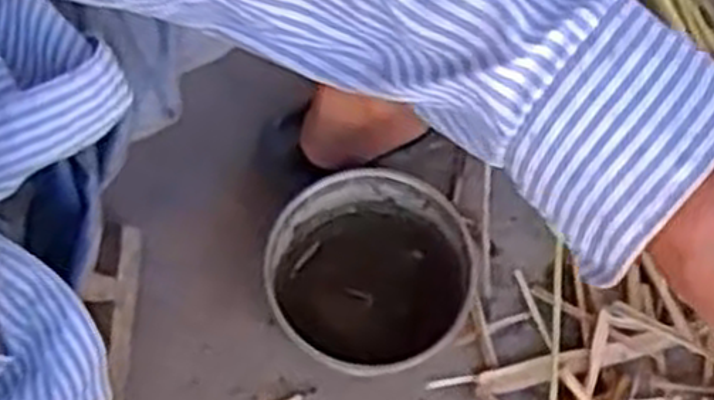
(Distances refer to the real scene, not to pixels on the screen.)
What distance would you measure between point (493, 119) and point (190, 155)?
23.75 inches

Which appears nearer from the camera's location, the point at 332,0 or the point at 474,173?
the point at 332,0

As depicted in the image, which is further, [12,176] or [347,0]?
[12,176]

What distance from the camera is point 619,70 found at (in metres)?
0.354

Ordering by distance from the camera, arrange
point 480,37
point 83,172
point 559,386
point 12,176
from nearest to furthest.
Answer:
point 480,37 < point 12,176 < point 83,172 < point 559,386

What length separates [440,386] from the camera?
0.882m

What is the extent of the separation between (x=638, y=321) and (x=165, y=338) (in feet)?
1.271

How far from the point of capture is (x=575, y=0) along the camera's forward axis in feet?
1.159

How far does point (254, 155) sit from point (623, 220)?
0.614 meters

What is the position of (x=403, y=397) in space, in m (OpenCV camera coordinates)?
(0.038, 0.161, 0.875)

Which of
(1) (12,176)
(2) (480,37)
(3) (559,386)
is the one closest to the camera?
(2) (480,37)

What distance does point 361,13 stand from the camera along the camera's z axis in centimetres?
37.4

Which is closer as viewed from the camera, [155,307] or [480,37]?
[480,37]

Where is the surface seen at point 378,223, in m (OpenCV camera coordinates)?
(0.018, 0.020, 0.914)

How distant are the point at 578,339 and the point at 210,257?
0.313m

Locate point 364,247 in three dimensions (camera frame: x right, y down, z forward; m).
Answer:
(0.006, 0.040, 0.905)

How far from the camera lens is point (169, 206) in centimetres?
92.6

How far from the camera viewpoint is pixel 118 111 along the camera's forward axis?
0.515 meters

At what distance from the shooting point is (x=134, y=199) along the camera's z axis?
3.013ft

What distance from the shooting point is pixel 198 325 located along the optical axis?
89.6 centimetres

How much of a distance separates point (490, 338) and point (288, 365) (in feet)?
0.552

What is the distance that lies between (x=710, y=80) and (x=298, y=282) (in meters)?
0.560

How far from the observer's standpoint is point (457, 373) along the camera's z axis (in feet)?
2.901
